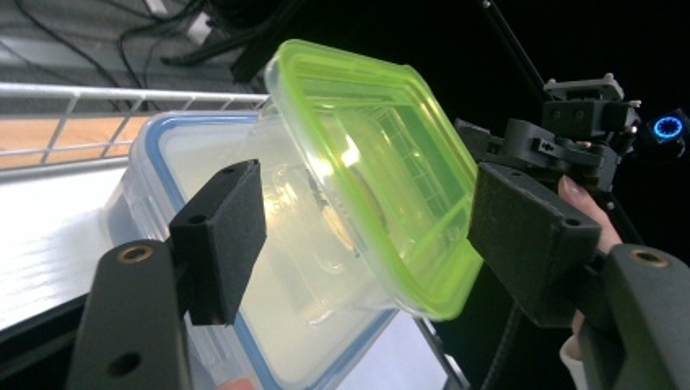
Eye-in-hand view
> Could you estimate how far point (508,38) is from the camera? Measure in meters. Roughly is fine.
1.06
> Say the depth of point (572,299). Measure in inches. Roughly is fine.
3
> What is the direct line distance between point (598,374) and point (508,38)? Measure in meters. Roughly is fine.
1.20
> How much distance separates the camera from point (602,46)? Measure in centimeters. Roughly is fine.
97
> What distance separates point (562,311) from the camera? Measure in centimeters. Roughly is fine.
8
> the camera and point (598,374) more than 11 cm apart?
no
